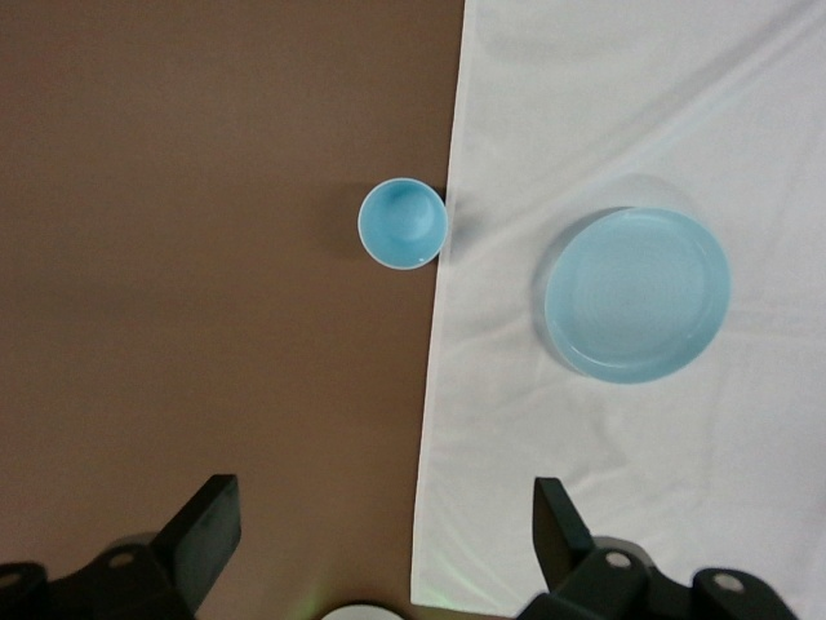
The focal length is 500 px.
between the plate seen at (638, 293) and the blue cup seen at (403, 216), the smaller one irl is the blue cup.
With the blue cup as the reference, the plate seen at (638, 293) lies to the right in the picture.
